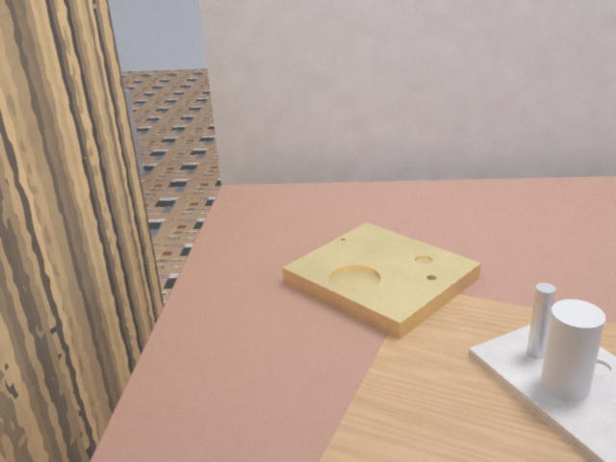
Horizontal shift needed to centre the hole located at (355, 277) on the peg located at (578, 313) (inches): 9
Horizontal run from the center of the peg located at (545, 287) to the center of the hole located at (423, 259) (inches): 7
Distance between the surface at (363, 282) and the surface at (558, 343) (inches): 9
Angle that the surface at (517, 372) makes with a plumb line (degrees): 90
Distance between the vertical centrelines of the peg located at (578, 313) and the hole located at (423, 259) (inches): 8
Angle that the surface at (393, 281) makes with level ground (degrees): 0
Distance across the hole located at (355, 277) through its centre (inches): 2
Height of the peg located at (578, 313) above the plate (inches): 3
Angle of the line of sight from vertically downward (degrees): 63
